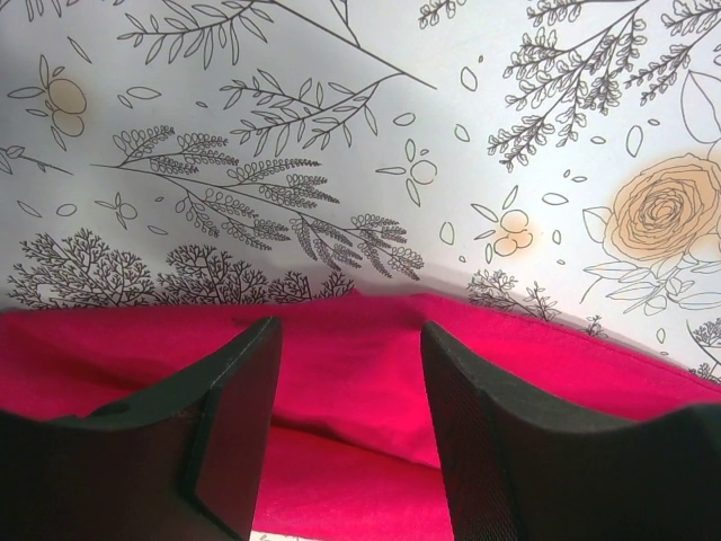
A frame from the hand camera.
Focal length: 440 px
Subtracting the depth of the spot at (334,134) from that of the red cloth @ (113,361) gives 1.3 in.
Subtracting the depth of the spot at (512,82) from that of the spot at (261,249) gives 1.1 in.
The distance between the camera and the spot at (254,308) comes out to 6.5 in.
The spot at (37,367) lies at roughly 6.6 in from the camera.
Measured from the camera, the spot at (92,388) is 6.7 in away.
